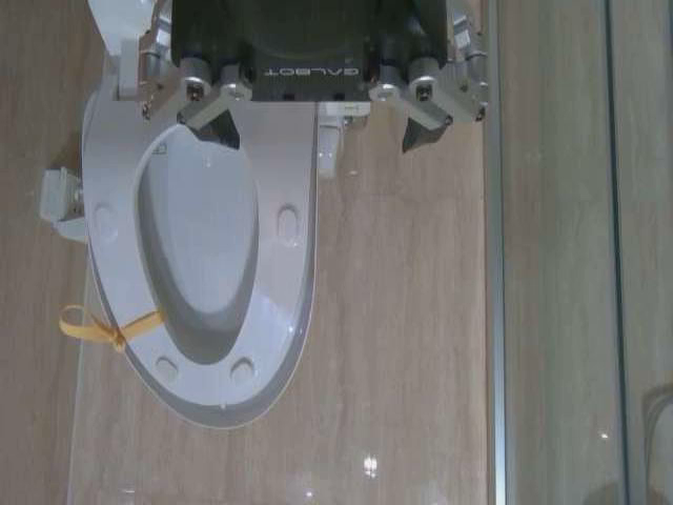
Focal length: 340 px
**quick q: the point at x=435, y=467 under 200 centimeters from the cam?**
Yep.

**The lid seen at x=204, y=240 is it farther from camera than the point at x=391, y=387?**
Nope.

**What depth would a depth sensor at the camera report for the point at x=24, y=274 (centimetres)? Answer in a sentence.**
I'd say 72.7 centimeters.

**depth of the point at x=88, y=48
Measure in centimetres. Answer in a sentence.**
I'd estimate 89.8 centimeters.

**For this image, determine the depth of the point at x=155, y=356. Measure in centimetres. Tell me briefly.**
Looks like 53.9 centimeters.

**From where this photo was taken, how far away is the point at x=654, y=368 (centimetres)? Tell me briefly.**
About 78.1 centimeters.

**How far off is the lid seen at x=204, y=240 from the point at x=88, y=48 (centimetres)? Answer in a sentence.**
My estimate is 64.6 centimeters.

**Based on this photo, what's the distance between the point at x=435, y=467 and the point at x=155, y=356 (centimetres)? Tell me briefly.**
Best guess: 65.5 centimeters.

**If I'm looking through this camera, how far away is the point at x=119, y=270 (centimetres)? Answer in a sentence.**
Its depth is about 52.9 centimeters.

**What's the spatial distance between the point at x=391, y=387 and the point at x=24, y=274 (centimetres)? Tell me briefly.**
83.8 centimeters

